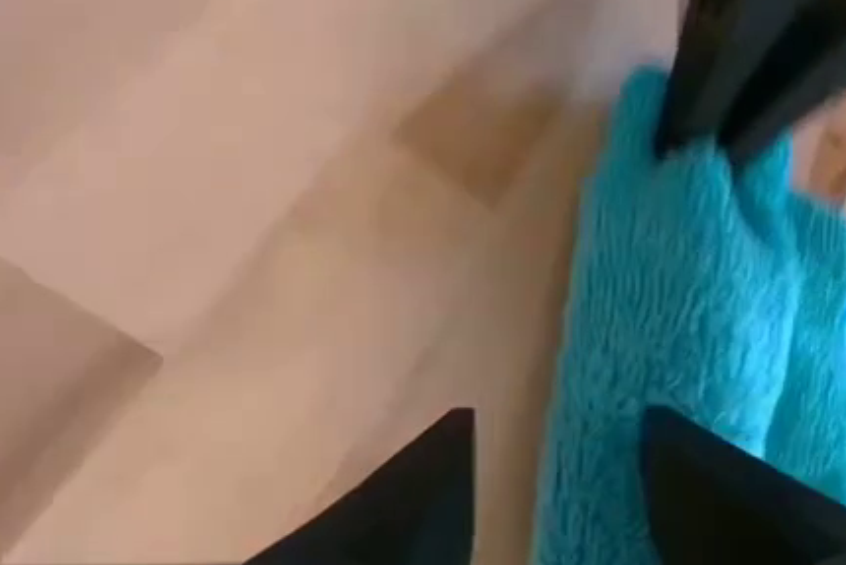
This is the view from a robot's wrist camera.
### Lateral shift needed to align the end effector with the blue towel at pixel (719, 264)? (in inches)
1.4 right

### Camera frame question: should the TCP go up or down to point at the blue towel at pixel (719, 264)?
up

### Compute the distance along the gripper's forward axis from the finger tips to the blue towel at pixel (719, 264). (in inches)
1.2

